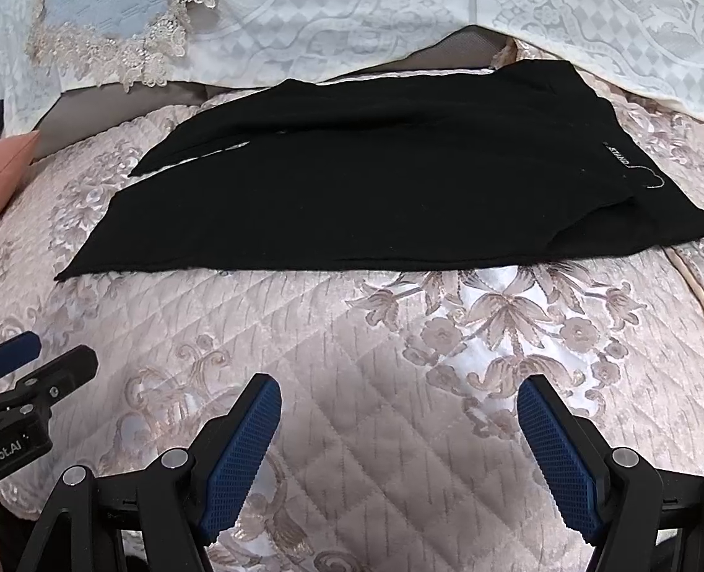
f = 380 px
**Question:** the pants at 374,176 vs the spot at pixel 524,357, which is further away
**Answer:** That would be the pants at 374,176.

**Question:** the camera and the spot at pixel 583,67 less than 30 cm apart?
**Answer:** no

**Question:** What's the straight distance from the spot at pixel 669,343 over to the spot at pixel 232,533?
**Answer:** My estimate is 26.5 cm.

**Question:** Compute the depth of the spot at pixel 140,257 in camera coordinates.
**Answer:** Roughly 29.6 cm.

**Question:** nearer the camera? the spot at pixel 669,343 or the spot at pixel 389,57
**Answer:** The spot at pixel 669,343 is the nearer one.

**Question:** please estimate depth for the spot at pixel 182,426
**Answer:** The spot at pixel 182,426 sits about 19.3 cm away.

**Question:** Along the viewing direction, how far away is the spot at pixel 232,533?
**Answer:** Close to 15.8 cm.

